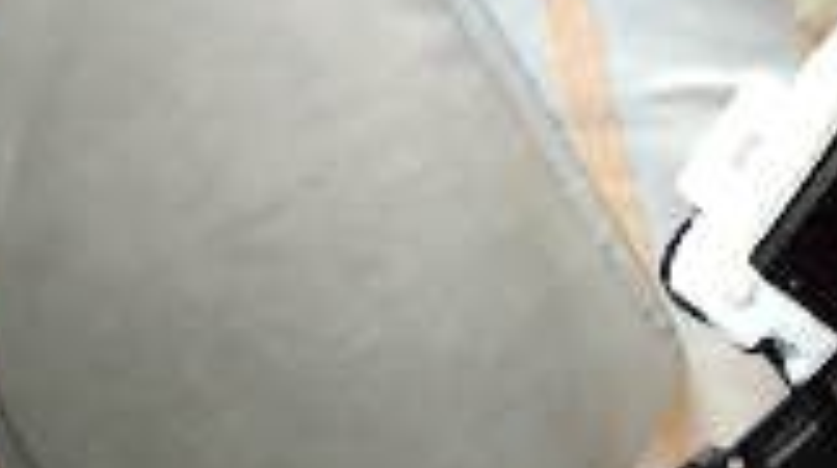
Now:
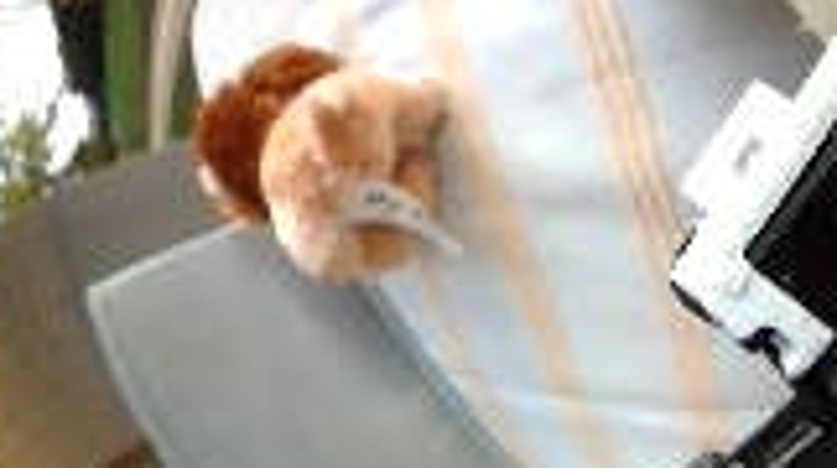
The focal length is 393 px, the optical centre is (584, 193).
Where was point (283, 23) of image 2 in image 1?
out of view
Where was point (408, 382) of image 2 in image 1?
out of view
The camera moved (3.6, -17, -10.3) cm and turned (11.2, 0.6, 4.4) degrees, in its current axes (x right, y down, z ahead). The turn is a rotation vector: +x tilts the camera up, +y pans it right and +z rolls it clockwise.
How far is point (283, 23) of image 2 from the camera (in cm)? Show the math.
Same point in image 1: out of view, so can't triangulate
Estimated depth ≈ 19.9 cm
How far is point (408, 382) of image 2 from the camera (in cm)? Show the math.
Same point in image 1: out of view, so can't triangulate
Estimated depth ≈ 21.2 cm
